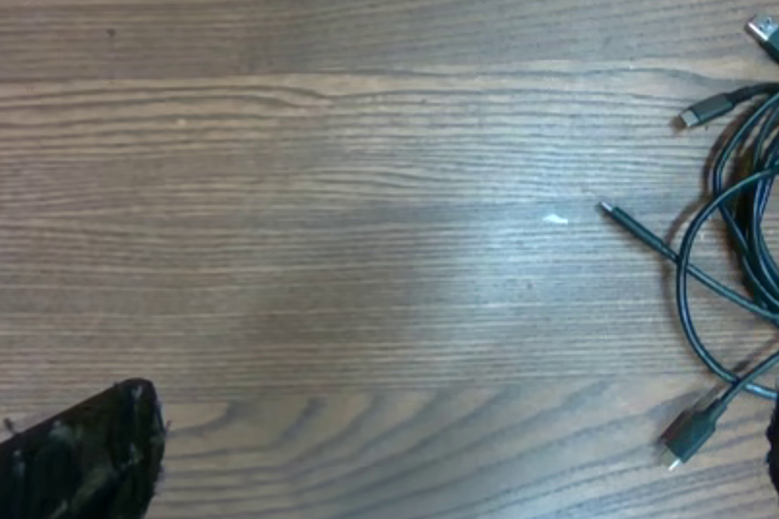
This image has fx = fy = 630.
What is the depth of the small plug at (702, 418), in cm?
30.2
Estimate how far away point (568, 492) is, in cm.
31.0
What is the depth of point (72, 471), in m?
0.073
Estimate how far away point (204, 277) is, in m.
0.314
